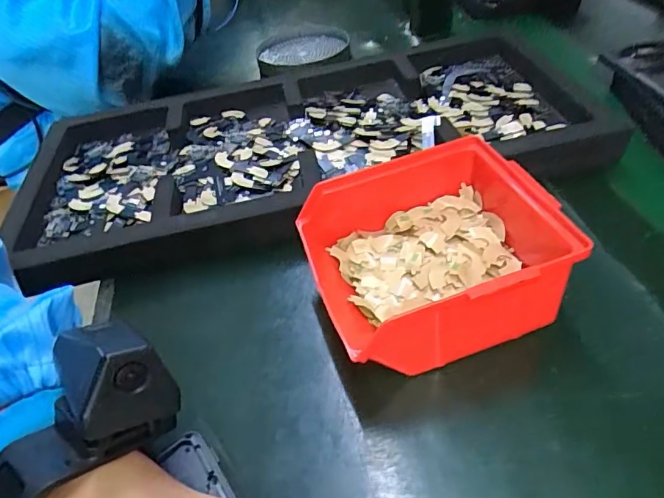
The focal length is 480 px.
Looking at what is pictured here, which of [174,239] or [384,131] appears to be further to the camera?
[384,131]

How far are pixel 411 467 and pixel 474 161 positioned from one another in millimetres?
193

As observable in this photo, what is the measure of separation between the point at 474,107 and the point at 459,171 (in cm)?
13.0

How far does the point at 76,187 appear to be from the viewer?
42.1cm

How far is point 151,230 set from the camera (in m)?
0.350

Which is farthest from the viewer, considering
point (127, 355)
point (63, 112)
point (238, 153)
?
point (63, 112)

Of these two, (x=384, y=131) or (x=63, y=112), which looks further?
(x=63, y=112)

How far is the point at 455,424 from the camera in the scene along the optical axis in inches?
9.79

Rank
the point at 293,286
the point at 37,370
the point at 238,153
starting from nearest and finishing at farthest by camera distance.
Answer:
the point at 37,370 → the point at 293,286 → the point at 238,153

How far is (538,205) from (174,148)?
337 millimetres

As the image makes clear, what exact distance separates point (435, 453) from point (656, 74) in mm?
407

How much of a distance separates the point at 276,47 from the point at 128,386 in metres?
0.539

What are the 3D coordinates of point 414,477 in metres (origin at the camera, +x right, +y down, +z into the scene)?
(0.041, 0.112, 0.233)

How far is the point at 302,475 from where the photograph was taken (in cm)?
24.1

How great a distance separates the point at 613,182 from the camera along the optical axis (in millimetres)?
360

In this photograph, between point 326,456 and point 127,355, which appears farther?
point 326,456

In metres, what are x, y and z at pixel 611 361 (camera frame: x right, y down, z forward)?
(0.156, 0.063, 0.262)

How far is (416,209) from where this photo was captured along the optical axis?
1.082 feet

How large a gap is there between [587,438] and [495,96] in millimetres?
298

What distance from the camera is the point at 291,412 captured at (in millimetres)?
267

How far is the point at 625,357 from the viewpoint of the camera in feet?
0.861

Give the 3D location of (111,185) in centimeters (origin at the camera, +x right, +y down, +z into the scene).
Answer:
(-18.9, -5.5, 41.6)

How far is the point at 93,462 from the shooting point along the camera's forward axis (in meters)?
0.177
